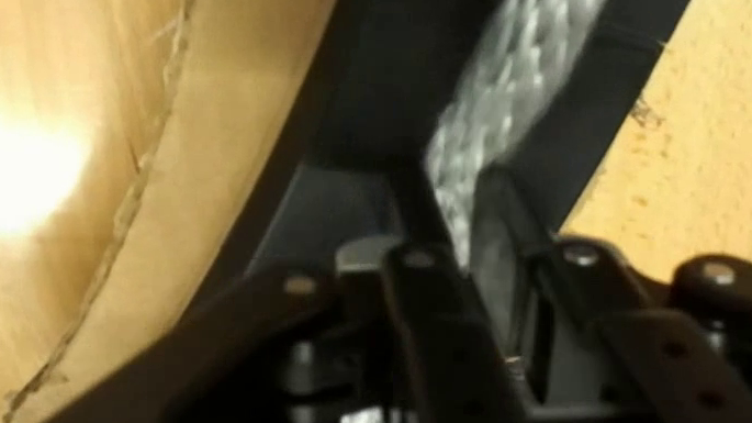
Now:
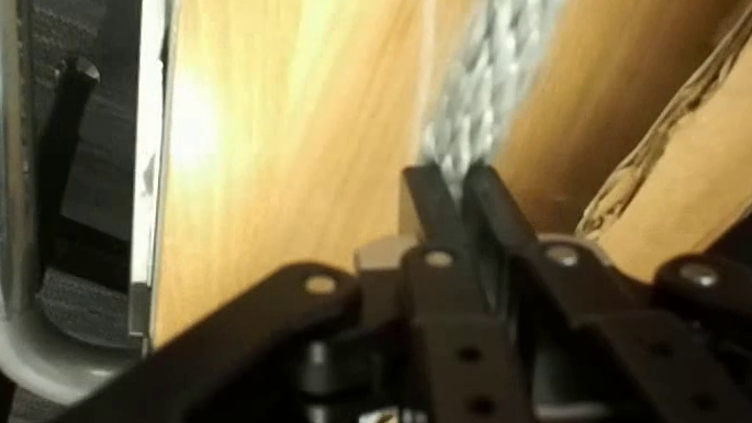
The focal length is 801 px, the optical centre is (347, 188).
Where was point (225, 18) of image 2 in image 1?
out of view
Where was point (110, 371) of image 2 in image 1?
out of view
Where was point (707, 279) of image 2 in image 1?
on the gripper
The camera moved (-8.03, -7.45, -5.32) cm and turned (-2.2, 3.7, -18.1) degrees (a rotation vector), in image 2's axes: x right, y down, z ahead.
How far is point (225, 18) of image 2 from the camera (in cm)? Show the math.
In image 1: out of view, so can't triangulate
Depth: about 21.4 cm
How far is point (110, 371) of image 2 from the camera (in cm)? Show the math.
In image 1: out of view, so can't triangulate
Depth: about 30.4 cm
